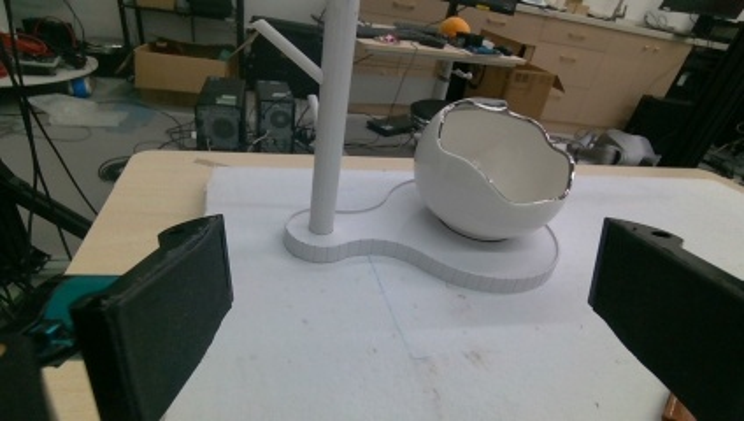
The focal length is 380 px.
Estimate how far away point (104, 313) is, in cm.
5.2
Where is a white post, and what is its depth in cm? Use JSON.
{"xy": [327, 174], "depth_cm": 28.4}
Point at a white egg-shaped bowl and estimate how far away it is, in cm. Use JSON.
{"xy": [471, 174], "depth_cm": 28.5}
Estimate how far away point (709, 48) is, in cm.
289.5
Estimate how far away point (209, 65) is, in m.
2.156
